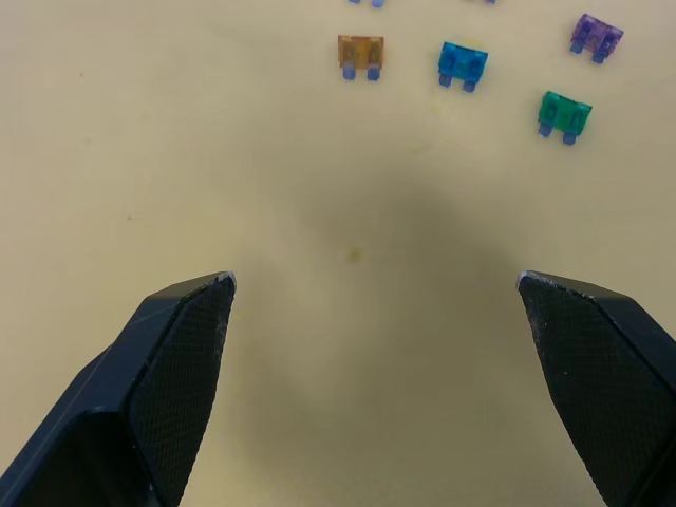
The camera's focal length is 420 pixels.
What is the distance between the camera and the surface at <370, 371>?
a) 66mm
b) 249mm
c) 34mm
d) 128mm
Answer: d)
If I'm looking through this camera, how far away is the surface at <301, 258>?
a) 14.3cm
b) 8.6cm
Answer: a)
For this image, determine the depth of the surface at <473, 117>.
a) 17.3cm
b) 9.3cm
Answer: a)
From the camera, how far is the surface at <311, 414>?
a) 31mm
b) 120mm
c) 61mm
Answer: b)
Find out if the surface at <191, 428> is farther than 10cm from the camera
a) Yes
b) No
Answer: b)
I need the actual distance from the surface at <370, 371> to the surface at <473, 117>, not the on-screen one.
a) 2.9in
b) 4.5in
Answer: b)
